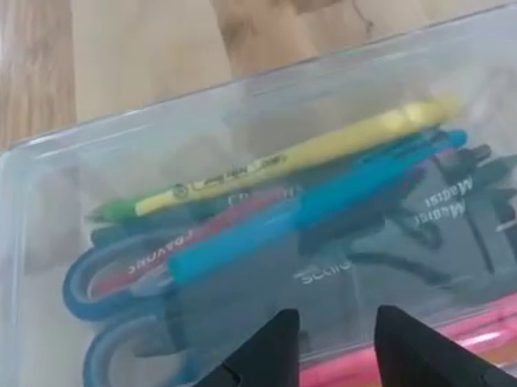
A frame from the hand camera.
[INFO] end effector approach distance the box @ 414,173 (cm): 9.0
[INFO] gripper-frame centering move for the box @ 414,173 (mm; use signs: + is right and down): [37, -21]
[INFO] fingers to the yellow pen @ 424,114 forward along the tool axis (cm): 11.1
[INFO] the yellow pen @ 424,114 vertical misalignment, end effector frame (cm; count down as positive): -4.3
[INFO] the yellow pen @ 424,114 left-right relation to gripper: right
